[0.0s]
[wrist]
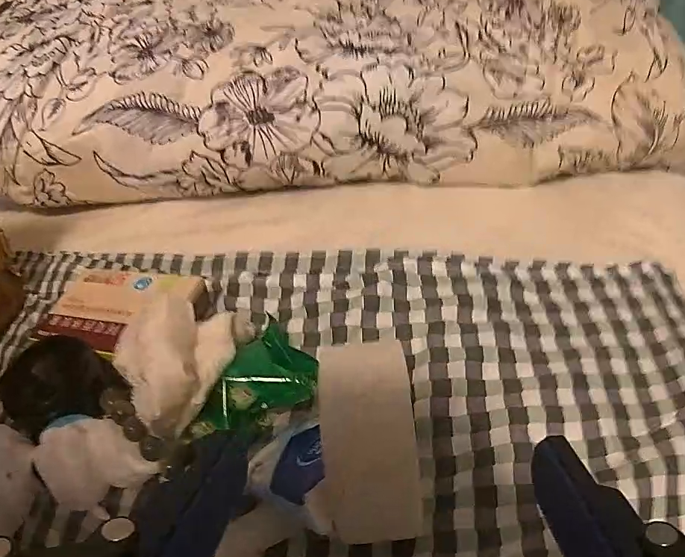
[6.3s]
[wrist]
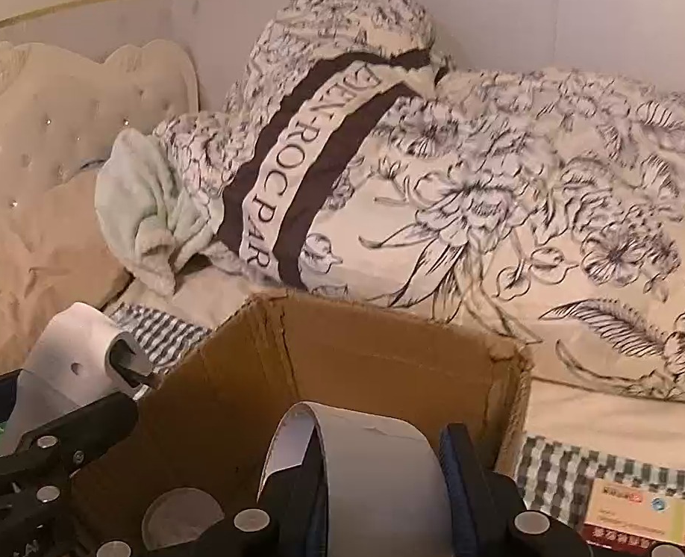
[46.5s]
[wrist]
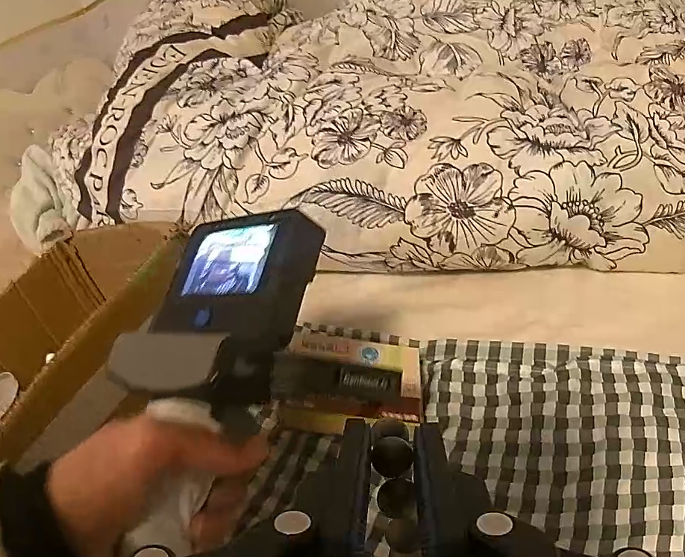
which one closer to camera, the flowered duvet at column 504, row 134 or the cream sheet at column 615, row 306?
The cream sheet.
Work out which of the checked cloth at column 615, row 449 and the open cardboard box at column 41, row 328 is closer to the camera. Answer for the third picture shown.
The checked cloth.
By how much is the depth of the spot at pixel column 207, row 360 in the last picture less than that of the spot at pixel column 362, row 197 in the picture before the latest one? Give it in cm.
30.8 centimetres.
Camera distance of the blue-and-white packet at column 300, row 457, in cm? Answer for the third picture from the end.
16.4 centimetres.
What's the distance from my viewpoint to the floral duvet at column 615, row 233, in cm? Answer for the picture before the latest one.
40.8 centimetres.
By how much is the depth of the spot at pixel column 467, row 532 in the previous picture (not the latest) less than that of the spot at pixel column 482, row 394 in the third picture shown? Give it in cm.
25.3 centimetres.
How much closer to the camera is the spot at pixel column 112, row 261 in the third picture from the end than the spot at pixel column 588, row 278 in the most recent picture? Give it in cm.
6.2 centimetres.
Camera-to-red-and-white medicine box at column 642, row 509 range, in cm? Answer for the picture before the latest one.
27.7 centimetres.
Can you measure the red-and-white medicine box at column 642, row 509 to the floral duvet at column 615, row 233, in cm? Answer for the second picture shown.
27.0 centimetres.
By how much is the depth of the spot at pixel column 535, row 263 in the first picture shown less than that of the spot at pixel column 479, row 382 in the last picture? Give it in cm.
4.4 centimetres.
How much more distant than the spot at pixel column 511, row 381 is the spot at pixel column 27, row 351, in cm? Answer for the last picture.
9.3 centimetres.
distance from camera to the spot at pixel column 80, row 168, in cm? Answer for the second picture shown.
114.0 centimetres.
